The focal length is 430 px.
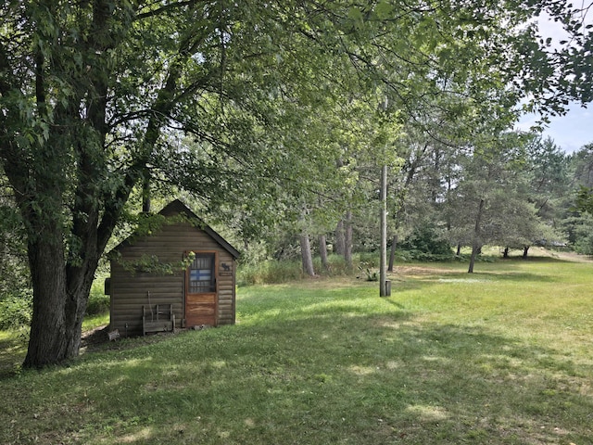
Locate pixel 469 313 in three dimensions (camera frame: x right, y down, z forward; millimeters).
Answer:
(5297, 2798, 13242)

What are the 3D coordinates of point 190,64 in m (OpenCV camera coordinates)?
(-2.06, -3.07, 8.39)

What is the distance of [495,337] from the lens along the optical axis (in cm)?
1004

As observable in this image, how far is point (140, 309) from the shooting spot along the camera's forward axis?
13.2 metres

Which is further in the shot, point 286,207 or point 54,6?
point 286,207

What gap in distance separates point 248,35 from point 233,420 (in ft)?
15.8

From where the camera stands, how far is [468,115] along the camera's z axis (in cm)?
654

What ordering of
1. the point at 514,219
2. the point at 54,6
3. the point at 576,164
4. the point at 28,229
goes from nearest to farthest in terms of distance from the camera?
1. the point at 54,6
2. the point at 28,229
3. the point at 514,219
4. the point at 576,164

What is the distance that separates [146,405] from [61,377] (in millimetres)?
2296

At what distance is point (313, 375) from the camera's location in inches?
276

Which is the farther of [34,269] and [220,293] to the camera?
[220,293]

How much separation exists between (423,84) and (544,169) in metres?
55.4

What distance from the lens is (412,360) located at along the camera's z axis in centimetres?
812

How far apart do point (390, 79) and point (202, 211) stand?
4559 millimetres

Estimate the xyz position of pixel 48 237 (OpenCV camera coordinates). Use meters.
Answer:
(-3.79, 0.23, 6.61)

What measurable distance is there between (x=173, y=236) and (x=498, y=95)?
10.1m

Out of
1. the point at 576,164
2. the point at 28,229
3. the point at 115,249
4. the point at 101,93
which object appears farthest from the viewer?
the point at 576,164

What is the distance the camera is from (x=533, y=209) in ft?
98.0

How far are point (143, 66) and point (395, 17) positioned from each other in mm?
3971

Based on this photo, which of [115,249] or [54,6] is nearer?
[54,6]

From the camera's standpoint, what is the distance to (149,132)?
787 centimetres

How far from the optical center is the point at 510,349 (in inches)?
352

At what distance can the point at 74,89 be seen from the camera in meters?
5.25
